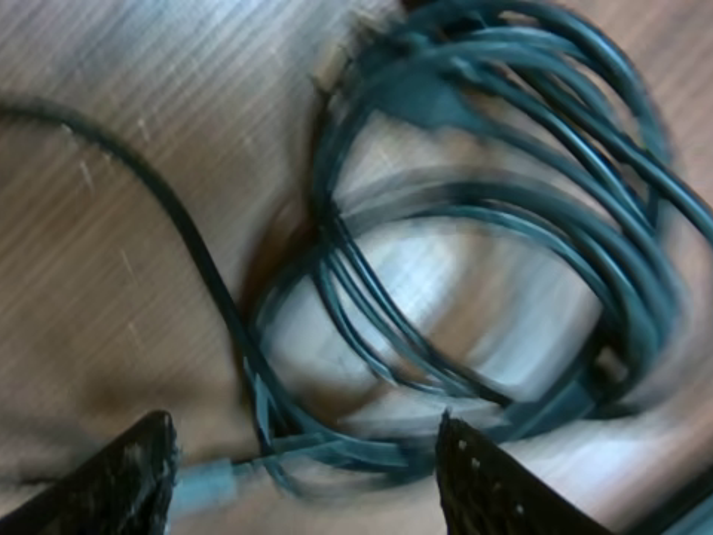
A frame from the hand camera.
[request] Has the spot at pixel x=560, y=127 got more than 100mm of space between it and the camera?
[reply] yep
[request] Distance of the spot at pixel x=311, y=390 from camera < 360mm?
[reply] yep
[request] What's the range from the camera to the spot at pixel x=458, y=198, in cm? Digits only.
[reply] 16.2
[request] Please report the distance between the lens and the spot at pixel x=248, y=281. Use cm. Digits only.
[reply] 15.3
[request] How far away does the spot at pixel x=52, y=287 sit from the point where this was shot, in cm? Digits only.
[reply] 13.7
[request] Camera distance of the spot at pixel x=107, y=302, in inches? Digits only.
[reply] 5.6
